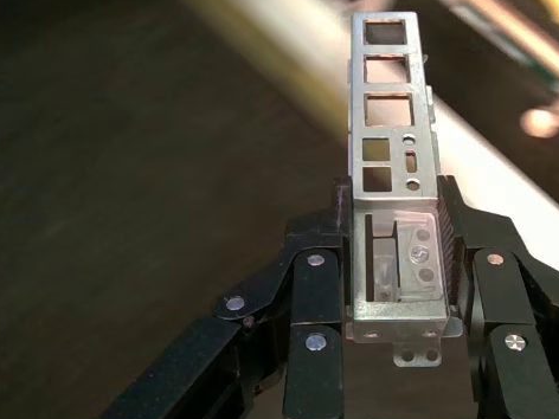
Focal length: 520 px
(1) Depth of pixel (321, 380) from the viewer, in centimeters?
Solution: 9
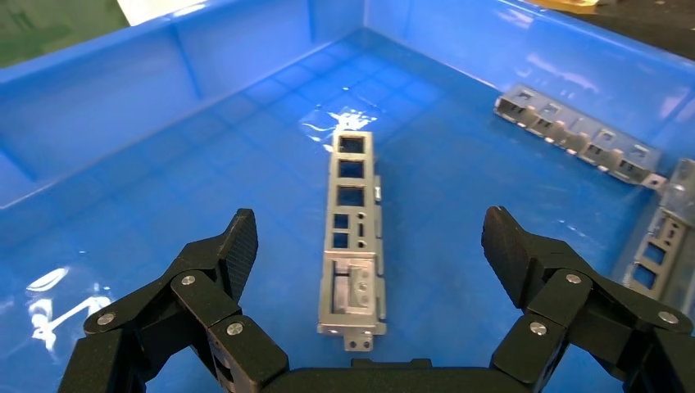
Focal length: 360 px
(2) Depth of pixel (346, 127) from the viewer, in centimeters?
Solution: 28
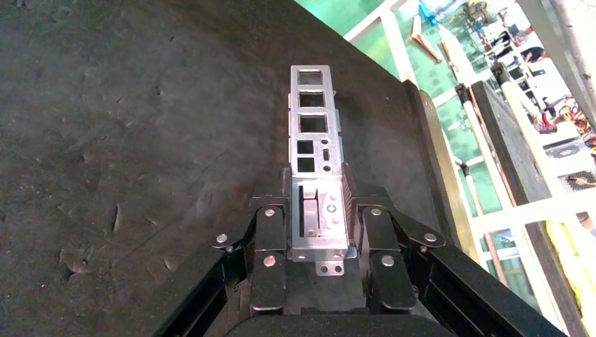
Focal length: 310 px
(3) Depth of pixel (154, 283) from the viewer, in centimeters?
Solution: 12
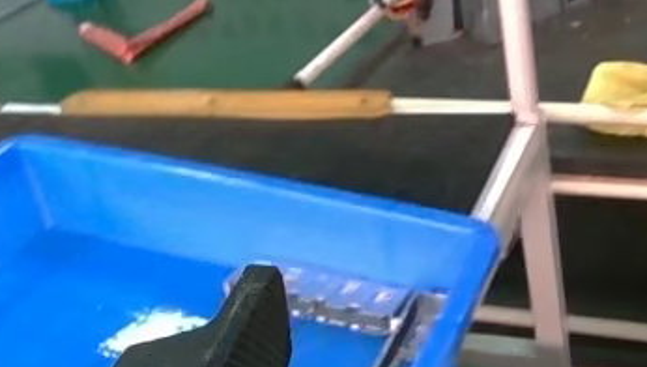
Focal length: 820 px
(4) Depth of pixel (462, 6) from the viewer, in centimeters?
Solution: 150
